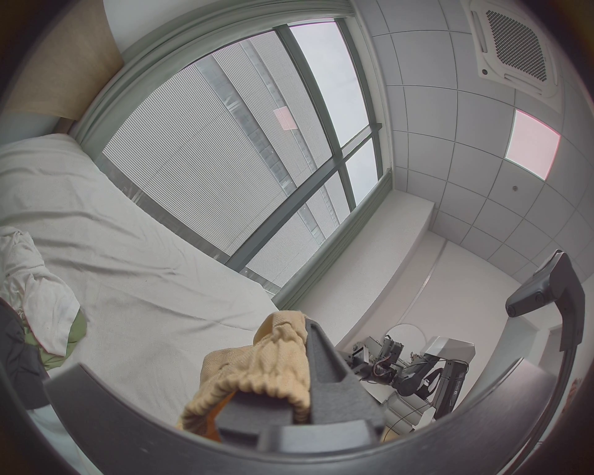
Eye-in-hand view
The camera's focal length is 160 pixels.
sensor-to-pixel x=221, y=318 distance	62.5 cm.
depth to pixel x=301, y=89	111.3 cm.
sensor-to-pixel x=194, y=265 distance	81.4 cm.
